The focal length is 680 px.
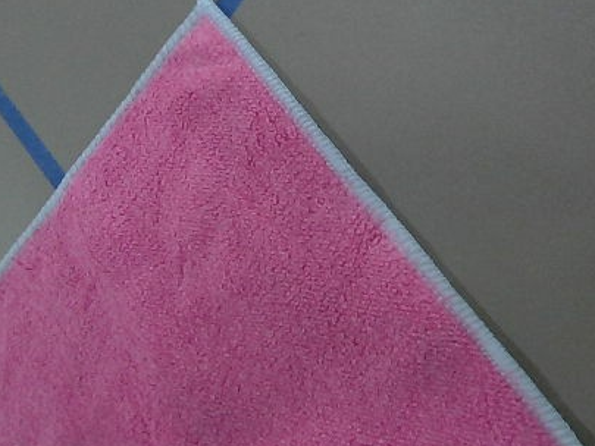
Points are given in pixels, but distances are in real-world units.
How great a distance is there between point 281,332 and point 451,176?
8.8cm

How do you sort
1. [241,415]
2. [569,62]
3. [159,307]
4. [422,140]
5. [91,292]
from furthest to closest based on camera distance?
[91,292]
[159,307]
[241,415]
[422,140]
[569,62]

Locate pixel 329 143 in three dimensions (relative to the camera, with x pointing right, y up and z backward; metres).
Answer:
(0.012, 0.029, -0.248)

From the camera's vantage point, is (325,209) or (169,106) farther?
(169,106)

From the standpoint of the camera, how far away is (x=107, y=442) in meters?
0.31

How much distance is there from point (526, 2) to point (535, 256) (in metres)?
0.08

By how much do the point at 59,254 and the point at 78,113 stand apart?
0.07m

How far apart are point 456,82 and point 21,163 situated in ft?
0.73

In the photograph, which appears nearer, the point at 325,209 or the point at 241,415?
the point at 325,209

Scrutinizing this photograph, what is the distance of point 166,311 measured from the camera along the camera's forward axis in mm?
289

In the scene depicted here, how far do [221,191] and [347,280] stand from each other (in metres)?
0.07

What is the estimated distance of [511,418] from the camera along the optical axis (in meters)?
0.21

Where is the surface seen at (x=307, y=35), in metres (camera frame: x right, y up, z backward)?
(0.004, 0.071, -0.255)

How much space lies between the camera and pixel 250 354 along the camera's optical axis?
267mm

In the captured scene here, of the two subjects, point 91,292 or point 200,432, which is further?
point 91,292

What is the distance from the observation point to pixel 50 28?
32.9 centimetres

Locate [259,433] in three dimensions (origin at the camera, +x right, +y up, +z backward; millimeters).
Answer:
(-14, -80, -264)

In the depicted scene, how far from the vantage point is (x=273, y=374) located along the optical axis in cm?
26.1

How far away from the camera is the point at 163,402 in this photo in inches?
11.45

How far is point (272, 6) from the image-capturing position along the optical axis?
263mm

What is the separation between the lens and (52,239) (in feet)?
1.08

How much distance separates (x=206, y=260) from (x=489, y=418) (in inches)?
4.97

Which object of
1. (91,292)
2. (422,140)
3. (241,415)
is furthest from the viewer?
(91,292)
